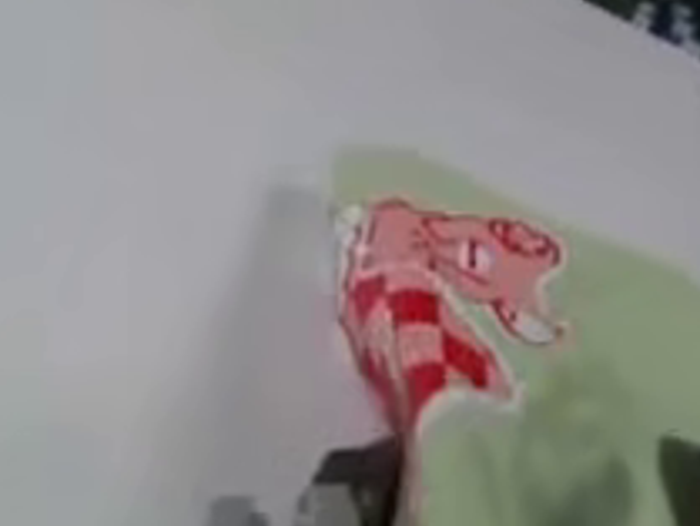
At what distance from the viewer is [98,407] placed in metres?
0.23

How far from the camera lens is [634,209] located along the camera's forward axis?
1.337ft

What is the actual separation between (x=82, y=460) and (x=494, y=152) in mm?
214

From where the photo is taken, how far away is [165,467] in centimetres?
22.2

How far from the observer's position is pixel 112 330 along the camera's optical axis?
243mm

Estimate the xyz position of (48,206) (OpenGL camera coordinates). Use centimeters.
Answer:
(-6.9, 1.4, -26.5)

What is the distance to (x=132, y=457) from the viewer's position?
0.22m

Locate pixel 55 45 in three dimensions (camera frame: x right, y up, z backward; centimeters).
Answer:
(-8.1, 6.1, -31.5)

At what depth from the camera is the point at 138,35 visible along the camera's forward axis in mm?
341

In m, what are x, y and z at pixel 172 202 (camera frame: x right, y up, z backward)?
(-0.044, 0.016, -0.287)

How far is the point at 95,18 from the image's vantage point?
336 millimetres

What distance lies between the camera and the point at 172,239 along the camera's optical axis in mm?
275

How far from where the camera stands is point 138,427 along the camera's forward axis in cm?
22.6
